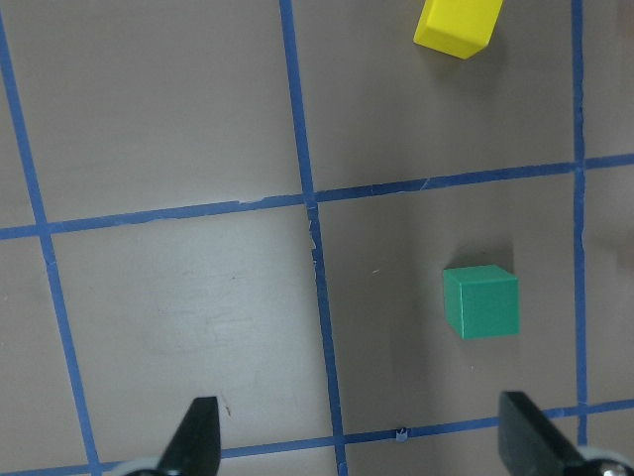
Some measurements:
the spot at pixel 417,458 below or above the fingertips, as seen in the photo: below
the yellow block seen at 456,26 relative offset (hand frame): 8.7 centimeters right, 19.4 centimeters up, 20.5 centimeters forward
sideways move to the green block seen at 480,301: 11.8 centimeters right
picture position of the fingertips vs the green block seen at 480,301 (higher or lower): lower
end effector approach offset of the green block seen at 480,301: 21.8 centimeters
